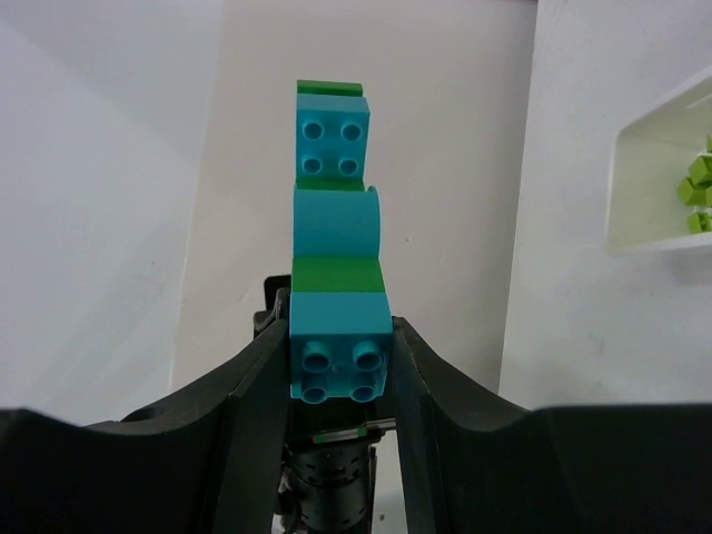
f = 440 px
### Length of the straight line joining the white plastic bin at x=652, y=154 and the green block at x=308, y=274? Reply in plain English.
roughly 293 mm

